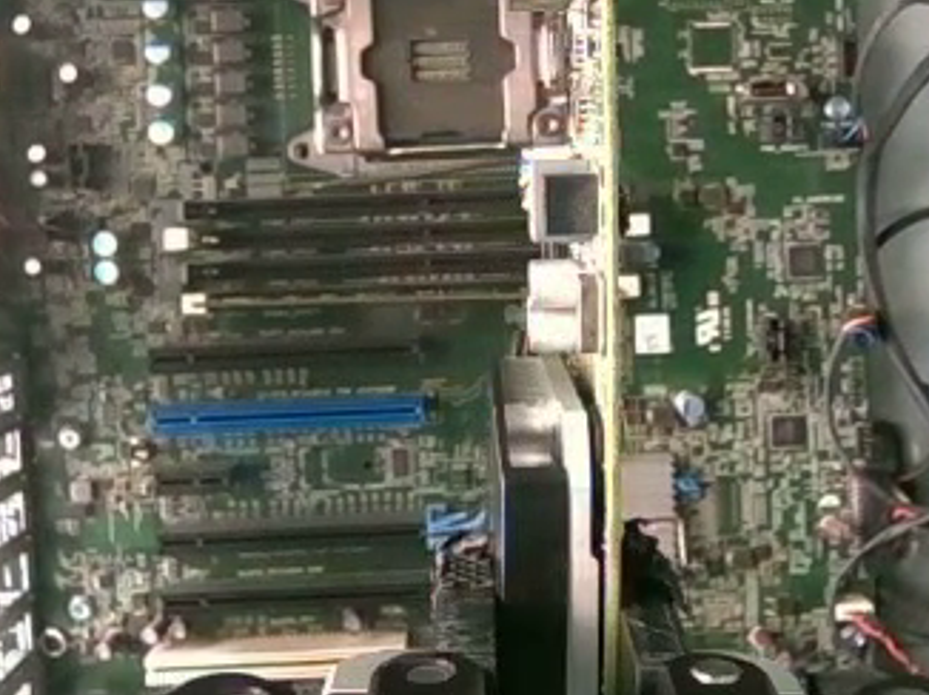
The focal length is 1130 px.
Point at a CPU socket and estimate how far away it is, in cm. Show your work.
Location: (431, 75)
Opposite edges: (314, 65), (553, 57)
Apparent size = sqrt((553 - 314)**2 + (65 - 57)**2) = 239 px
Real size ~ 7.9 cm
Depth = focal length * real size / apparent size = 1130 * 7.9 / 239 = 37.4 cm
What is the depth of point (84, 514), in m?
0.378
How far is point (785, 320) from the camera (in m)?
0.382
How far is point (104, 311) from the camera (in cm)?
37.6
